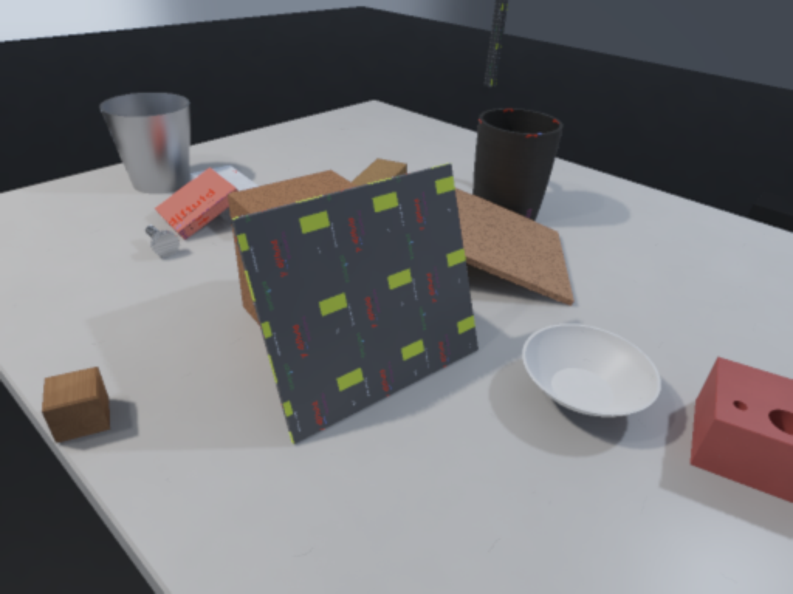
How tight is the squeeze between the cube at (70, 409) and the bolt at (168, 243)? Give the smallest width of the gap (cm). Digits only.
17.3
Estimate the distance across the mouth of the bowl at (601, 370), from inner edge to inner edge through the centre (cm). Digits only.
8.6
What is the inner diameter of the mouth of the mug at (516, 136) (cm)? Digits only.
7.7
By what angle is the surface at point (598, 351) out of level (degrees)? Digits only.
43
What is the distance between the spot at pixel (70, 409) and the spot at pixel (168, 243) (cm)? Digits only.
21.4
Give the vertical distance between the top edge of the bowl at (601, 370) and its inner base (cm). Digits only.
2.2
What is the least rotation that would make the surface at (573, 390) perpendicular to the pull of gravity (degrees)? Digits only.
0
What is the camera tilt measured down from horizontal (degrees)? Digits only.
35
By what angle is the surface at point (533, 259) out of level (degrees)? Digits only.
19
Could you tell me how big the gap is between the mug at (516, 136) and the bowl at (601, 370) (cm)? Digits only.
19.9
